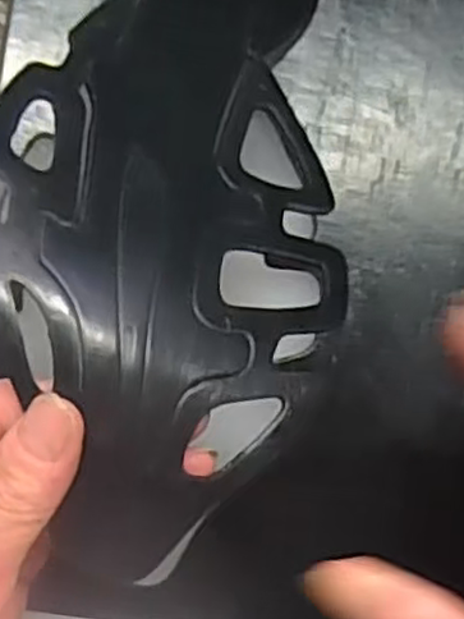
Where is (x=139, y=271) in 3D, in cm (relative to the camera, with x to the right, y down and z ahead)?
(-2.6, -1.0, 24.4)

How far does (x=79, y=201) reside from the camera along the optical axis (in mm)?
245

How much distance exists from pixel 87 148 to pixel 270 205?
0.060 meters

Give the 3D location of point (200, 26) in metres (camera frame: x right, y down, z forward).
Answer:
(-0.011, -0.088, 0.291)

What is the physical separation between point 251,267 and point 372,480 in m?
0.098

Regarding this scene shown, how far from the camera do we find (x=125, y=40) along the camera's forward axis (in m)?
0.278

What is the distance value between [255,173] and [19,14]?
4.17 inches

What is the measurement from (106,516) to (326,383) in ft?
0.364

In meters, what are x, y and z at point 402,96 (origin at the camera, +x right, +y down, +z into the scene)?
(0.060, -0.075, 0.334)

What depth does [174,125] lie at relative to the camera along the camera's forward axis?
0.272m

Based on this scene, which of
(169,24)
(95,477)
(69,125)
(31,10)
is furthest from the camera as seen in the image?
(31,10)

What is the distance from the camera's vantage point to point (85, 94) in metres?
0.265

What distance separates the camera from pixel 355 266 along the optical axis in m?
0.323

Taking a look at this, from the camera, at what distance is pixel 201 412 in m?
0.243

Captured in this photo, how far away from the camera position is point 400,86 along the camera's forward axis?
1.097 feet

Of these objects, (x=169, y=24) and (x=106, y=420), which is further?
(x=169, y=24)

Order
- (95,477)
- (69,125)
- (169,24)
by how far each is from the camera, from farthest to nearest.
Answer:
1. (169,24)
2. (69,125)
3. (95,477)

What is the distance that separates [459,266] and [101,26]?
0.497ft

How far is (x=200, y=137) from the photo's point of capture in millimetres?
276

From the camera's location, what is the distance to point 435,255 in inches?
12.95

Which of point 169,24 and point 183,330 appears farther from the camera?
point 169,24

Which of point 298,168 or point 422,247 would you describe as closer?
point 298,168

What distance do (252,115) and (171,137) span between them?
0.035m
